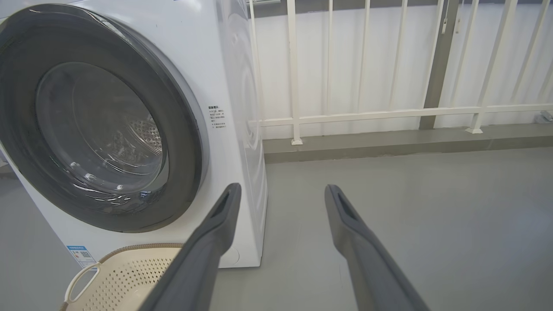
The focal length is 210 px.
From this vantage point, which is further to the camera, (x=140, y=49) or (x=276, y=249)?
(x=276, y=249)

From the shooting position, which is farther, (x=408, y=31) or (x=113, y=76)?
(x=408, y=31)

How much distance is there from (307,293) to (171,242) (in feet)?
1.193

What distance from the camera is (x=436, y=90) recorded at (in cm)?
100.2

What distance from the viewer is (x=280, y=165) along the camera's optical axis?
1.151 meters

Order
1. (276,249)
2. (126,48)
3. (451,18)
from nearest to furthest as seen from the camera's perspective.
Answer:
(126,48) → (276,249) → (451,18)

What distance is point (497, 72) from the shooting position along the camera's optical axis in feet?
2.926

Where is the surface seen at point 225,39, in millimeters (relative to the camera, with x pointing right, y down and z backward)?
(-91, -209, -378)

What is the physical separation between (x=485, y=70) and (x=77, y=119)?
152.5cm

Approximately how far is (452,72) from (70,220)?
154.5 cm

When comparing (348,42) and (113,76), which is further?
(348,42)

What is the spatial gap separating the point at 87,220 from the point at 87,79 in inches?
12.64

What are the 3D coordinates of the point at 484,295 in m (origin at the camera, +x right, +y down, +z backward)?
(0.468, 0.317, -0.445)

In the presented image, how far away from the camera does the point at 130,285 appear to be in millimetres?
553

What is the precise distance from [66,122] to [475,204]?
122.6 cm

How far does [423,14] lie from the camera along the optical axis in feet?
3.034

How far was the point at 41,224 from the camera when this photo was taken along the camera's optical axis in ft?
2.785

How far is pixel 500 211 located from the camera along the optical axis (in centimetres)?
66.9

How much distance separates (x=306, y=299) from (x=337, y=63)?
102.7 centimetres

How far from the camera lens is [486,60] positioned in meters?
0.911

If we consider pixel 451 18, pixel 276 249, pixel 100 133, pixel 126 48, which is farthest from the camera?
pixel 451 18

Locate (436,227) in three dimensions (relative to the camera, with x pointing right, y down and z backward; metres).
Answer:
(0.500, 0.229, -0.646)

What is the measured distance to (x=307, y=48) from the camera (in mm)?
1081
